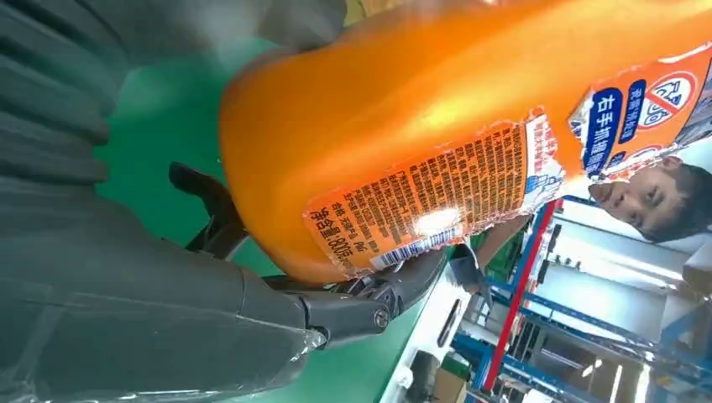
> Is the spot at (145, 206) less than 100 millimetres away from where the picture was taken?
no
> Tell me the distance between the camera and the spot at (107, 153).
215 millimetres
> Checking: how far is the spot at (183, 96) from my camera right now?
244 millimetres
